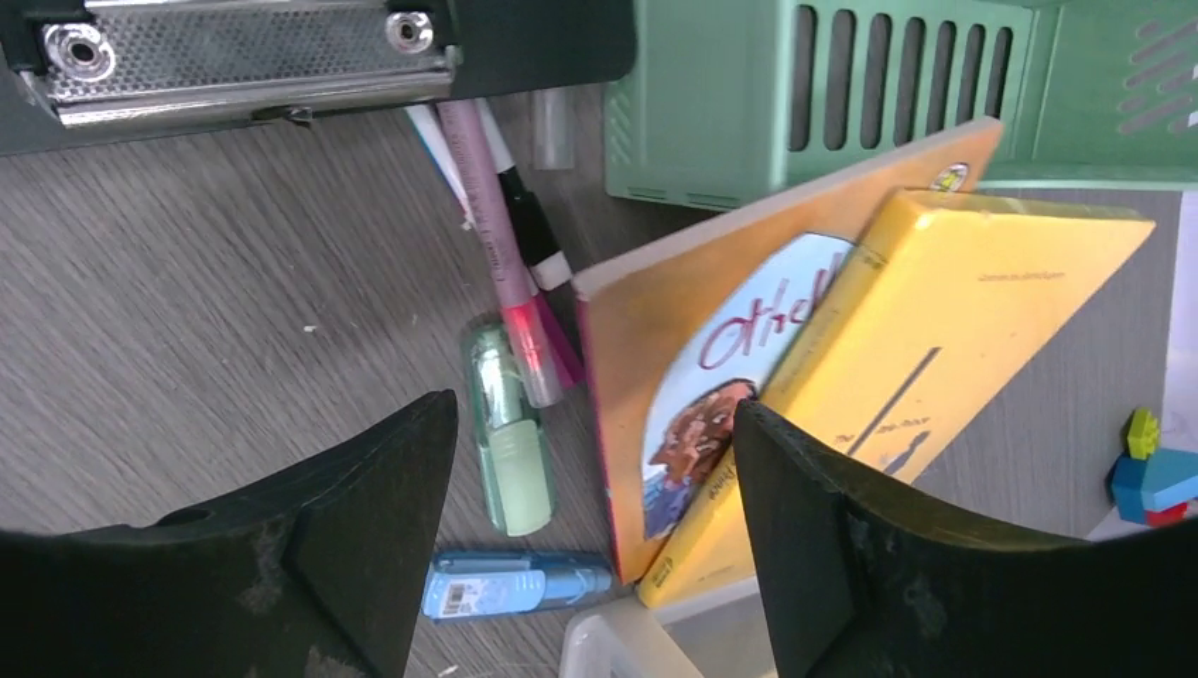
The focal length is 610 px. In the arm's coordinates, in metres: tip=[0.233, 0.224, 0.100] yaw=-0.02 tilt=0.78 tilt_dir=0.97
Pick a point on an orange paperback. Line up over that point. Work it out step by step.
Orange paperback: at (664, 341)
Spot straight below the gripper: (487, 339)
Gap right in the image ≈ 0.027 m
Gap up in the image ≈ 0.012 m
Image right, in the arm's axes = (cos(yaw), sin(yaw)) = (cos(-0.02), sin(-0.02)) = (1.000, -0.020)
Image up, in the arm's axes = (-sin(yaw), cos(yaw)) = (0.020, 1.000)
Move = gap right * image right + gap up * image up = 0.027 * (1.000, -0.020) + 0.012 * (0.020, 1.000) = (0.027, 0.011) m
New position = tip + move = (0.233, 0.224) + (0.027, 0.011) = (0.260, 0.235) m
Length of the move = sqrt(0.027^2 + 0.011^2) = 0.029 m
Lined up to begin with (within 0.02 m)? 0.029 >= 0.02, so no
